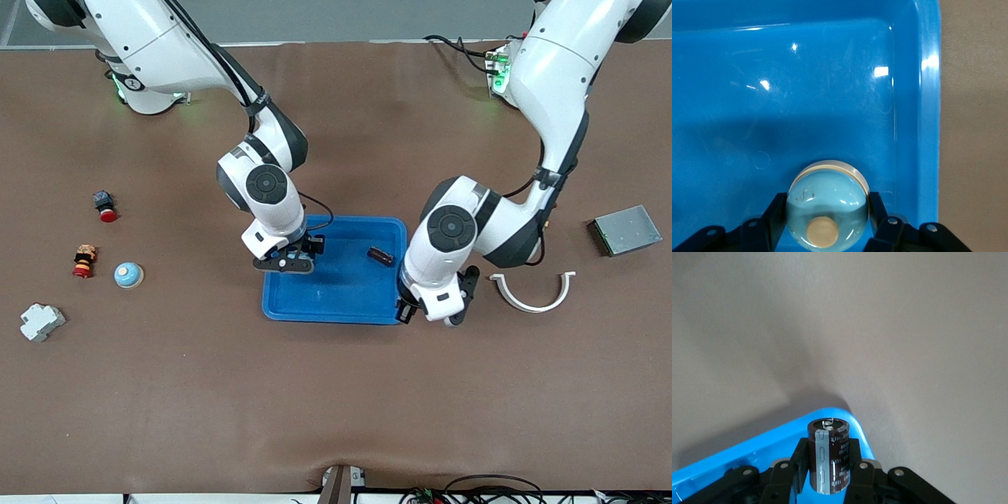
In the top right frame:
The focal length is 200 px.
(1) For the spot at pixel (725, 141) and the beige knob @ (822, 232), whose distance to the camera is larger? Answer in a sentence.
Solution: Of the spot at pixel (725, 141) and the beige knob @ (822, 232), the one sitting further away is the spot at pixel (725, 141).
(2) Who's farther from the camera here, the spot at pixel (714, 197) or the spot at pixel (728, 17)? Answer in a sentence.
Solution: Of the spot at pixel (714, 197) and the spot at pixel (728, 17), the one with the larger depth is the spot at pixel (714, 197).
(3) Looking at this photo, would you say the spot at pixel (916, 9) is nearer to the camera than the spot at pixel (789, 22)? (Y/N)
Solution: Y
(4) how far away is the spot at pixel (793, 70) from the camera in this shot
Answer in a sentence.
Solution: From the viewpoint of this photo, the spot at pixel (793, 70) is 162 millimeters away.
(5) How much is the distance from the spot at pixel (714, 197) to the beige knob @ (822, 232)? Answer in a sentence.
Solution: Measured in 3D, the distance from the spot at pixel (714, 197) to the beige knob @ (822, 232) is 120 millimeters.
(6) Where along the depth axis is the spot at pixel (789, 148), counting from the camera? Answer in a sentence.
Solution: By my estimate, the spot at pixel (789, 148) is 171 millimeters from the camera.
